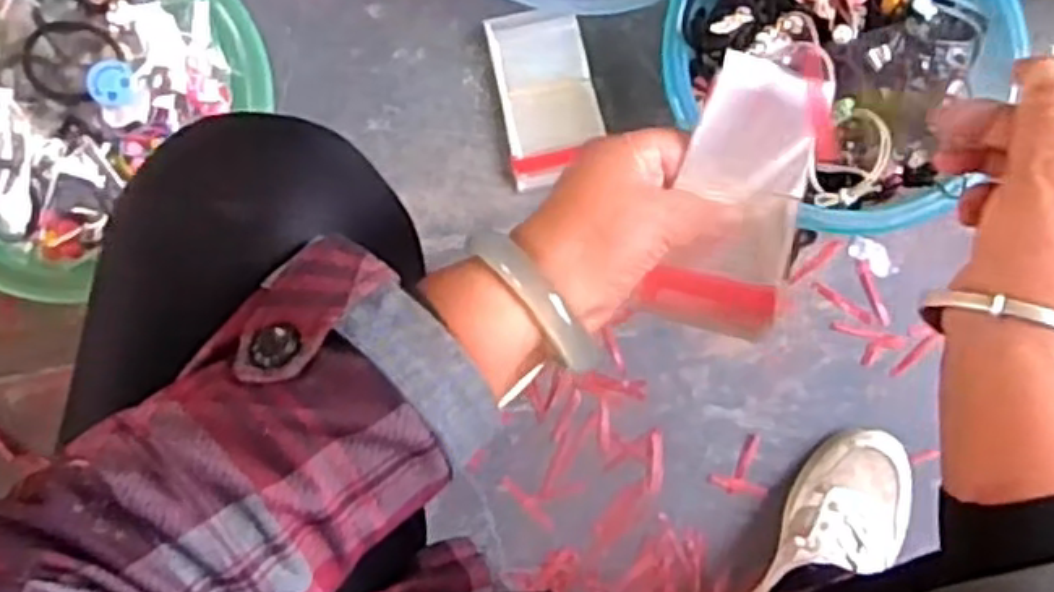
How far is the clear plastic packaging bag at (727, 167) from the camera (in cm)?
43.4
